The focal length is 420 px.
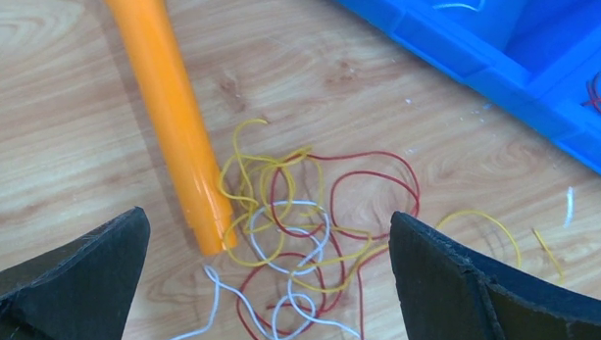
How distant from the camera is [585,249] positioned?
0.360 meters

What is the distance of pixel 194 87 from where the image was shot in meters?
0.303

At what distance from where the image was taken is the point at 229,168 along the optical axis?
0.986ft

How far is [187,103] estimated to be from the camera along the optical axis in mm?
271

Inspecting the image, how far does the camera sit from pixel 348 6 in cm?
31.5

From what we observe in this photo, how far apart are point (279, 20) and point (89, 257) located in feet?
0.883

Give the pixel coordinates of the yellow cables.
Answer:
(239, 181)

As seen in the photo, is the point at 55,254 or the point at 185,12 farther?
the point at 185,12

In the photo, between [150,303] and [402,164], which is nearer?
[150,303]

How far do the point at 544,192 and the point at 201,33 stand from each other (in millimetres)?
302

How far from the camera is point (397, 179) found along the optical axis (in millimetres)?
329

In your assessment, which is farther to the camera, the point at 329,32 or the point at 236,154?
the point at 329,32

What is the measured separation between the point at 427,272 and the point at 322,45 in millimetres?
250

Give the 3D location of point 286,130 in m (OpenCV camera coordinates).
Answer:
(-0.011, -0.029, 0.315)

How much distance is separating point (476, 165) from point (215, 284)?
224 millimetres

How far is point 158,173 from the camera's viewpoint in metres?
0.288

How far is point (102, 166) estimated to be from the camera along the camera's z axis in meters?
0.280

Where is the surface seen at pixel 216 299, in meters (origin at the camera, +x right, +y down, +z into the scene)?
(-0.056, 0.085, 0.275)
